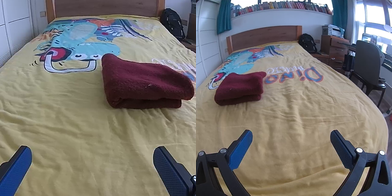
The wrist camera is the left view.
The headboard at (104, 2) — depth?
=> 156 cm
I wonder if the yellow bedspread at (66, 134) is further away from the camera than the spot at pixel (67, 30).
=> No
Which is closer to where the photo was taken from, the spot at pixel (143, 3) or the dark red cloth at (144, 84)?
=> The dark red cloth at (144, 84)
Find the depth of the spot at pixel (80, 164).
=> 27 cm
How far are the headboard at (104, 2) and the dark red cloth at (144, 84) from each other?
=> 169 cm
